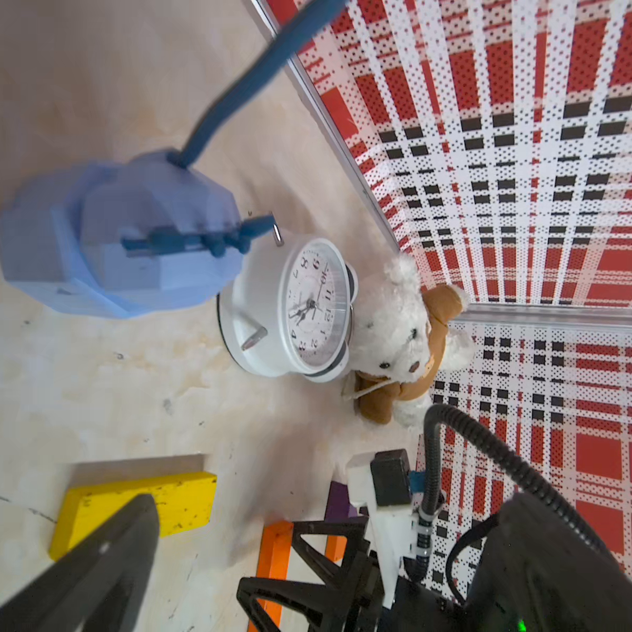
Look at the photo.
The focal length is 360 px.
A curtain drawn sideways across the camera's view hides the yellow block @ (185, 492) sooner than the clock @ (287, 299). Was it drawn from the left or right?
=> left
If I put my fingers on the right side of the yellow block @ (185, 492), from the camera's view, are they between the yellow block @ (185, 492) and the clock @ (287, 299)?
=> yes
